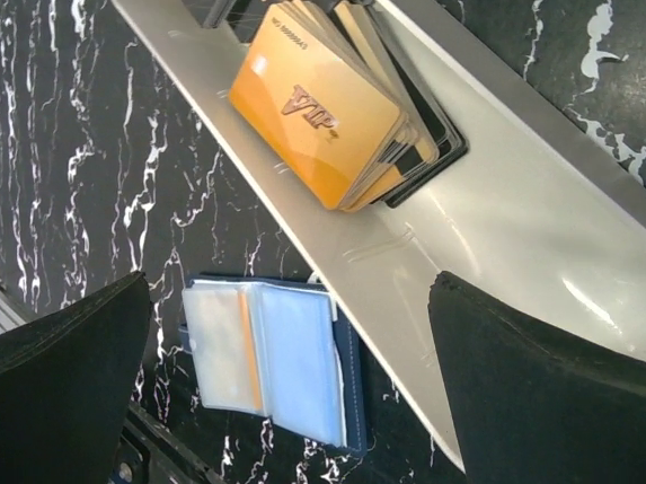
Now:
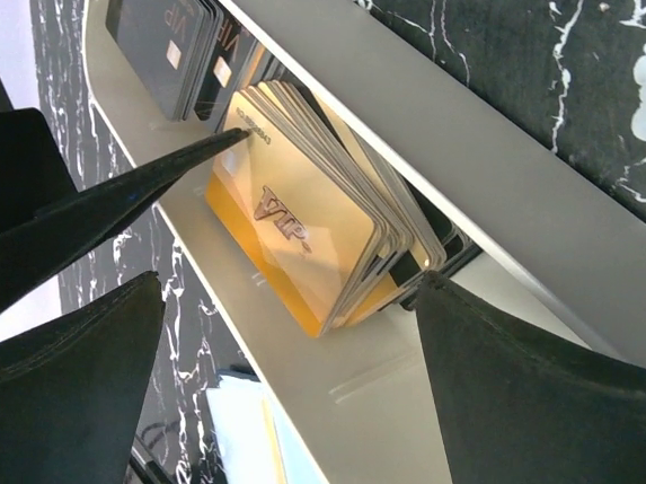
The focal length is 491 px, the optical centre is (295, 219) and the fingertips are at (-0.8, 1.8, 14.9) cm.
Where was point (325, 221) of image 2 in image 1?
[355, 111]
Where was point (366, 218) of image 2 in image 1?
[394, 108]
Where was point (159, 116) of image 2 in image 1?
[187, 23]
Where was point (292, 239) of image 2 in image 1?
[320, 128]
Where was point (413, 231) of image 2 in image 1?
[420, 129]
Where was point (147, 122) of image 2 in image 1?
[166, 29]
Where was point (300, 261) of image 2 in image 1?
[326, 146]
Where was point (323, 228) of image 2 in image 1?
[351, 117]
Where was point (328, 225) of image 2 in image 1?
[357, 114]
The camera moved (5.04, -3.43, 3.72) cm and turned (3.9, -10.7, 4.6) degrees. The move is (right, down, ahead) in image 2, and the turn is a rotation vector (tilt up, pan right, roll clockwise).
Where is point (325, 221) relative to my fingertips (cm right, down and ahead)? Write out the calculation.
Match in image 1: (355, 111)
Lens distortion: small
With the camera's turn undone = (355, 111) rotated by (-3.9, 10.7, -4.6) degrees = (442, 134)
Parallax in x = 442 - 325 = 117 px
Pixels from centre = 442 - 295 = 147 px
Depth = (focal length × move right - pixels from centre × move ahead) / parallax = (491 × 5.04 - 147 × 3.72) / 117 = (2474.64 - 546.84) / 117 = 1927.8 / 117 = 16.5 cm
Right of the camera = (x - centre x) × depth / focal length = (325 - 295) × 16.5 / 491 = 1.0 cm
Down from the camera = (y - centre y) × depth / focal length = (221 - 219) × 16.5 / 491 = 0.1 cm
Offset = (right, down, depth) - fingertips = (1.0, 0.1, 16.5) - (-0.8, 1.8, 14.9) = (1.8, -1.7, 1.6) cm
Between the fingers? no
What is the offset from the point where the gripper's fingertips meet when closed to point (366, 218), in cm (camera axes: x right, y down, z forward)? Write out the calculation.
Match in image 1: (394, 108)
Lens distortion: small
With the camera's turn undone = (394, 108) rotated by (-3.9, 10.7, -4.6) degrees = (484, 126)
Parallax in x = 484 - 366 = 118 px
Pixels from centre = 484 - 295 = 189 px
Depth = (focal length × move right - pixels from centre × move ahead) / parallax = (491 × 5.04 - 189 × 3.72) / 118 = (2474.64 - 703.08) / 118 = 1771.56 / 118 = 15.0 cm
Right of the camera = (x - centre x) × depth / focal length = (366 - 295) × 15.0 / 491 = 2.2 cm
Down from the camera = (y - centre y) × depth / focal length = (218 - 219) × 15.0 / 491 = 0.0 cm
Offset = (right, down, depth) - fingertips = (2.2, 0.0, 15.0) - (-0.8, 1.8, 14.9) = (3.0, -1.8, 0.1) cm
Between the fingers? maybe
